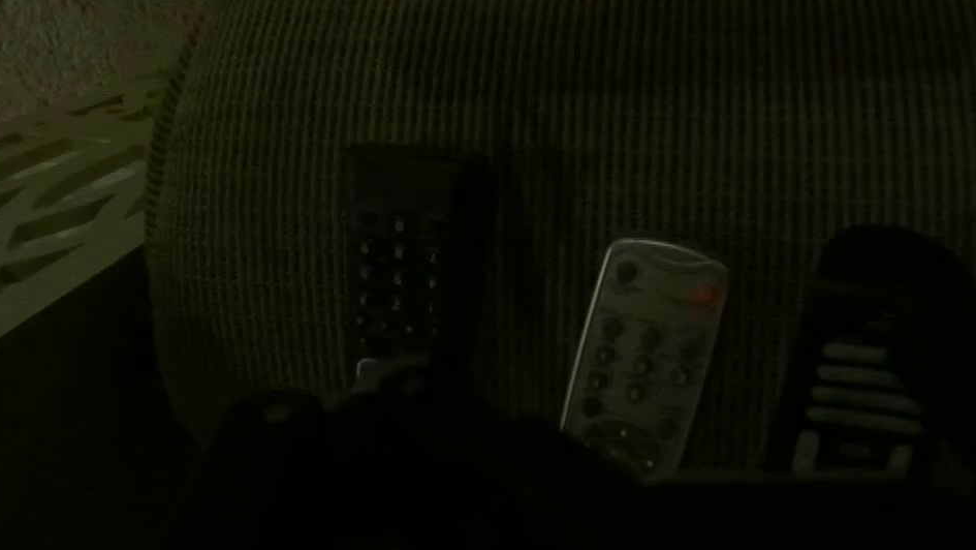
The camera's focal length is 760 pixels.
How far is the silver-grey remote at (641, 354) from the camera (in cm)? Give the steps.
True span ≈ 4.6 cm
Endpoints: (580, 337), (707, 372)
Apparent span = √((707 - 580)² + (372 - 337)²) = 132 px
Depth = focal length · true span / apparent span = 760 · 4.6 / 132 = 26.5 cm
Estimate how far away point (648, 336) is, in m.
0.27
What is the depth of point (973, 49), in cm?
27.4
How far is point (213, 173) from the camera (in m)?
0.32
